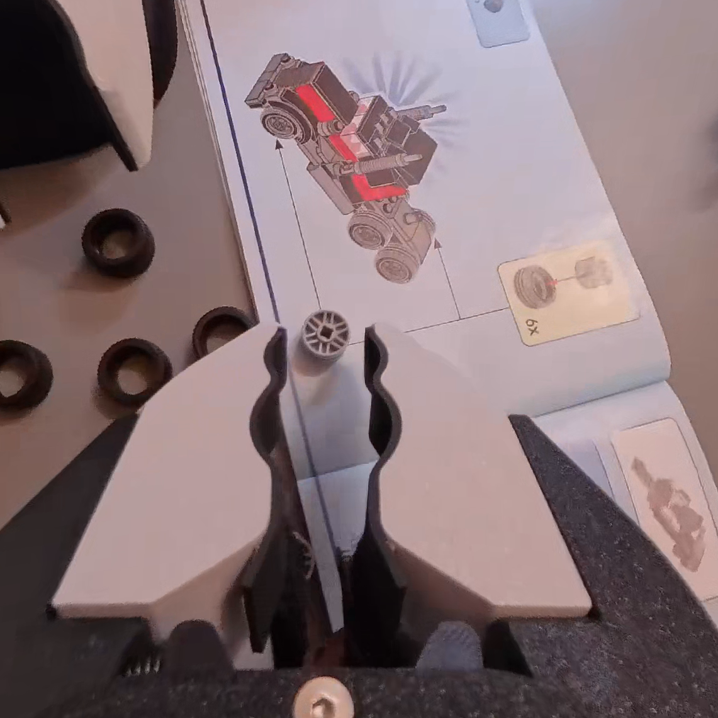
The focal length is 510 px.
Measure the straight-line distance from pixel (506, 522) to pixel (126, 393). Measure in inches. Around 5 in, point to point.
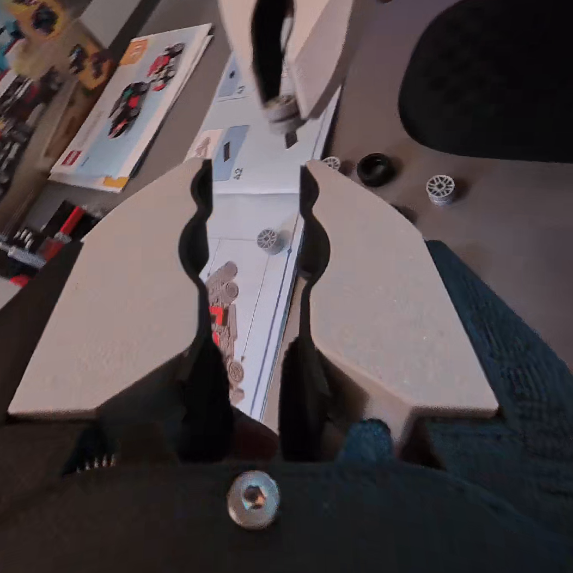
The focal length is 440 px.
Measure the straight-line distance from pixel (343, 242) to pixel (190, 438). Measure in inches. Around 7 in, point to point.
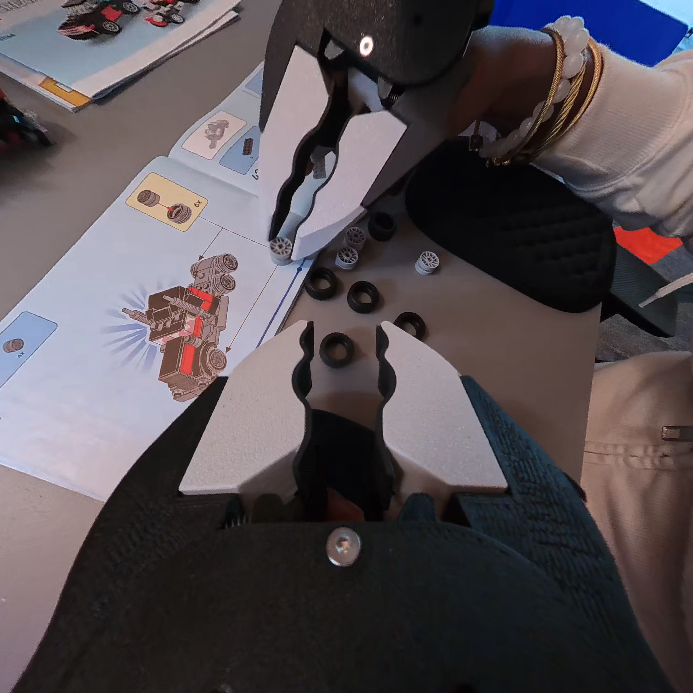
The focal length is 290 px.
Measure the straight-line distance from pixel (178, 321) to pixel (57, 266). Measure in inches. Around 3 in, point to point.
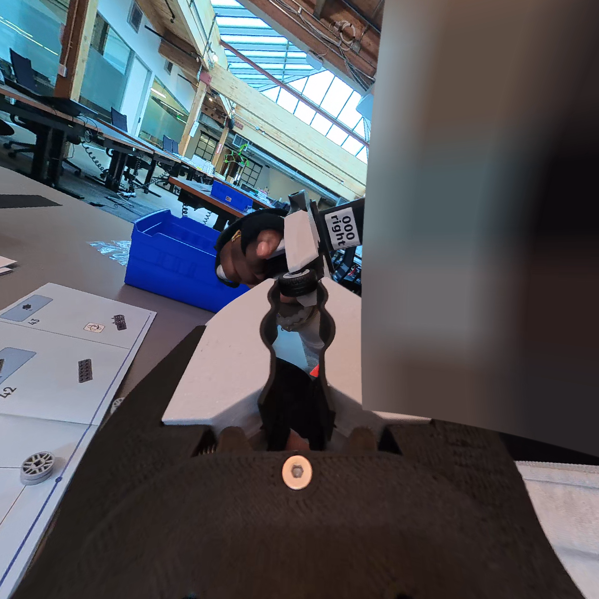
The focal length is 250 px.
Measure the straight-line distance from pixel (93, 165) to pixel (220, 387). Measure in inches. Around 208 in, point to point.
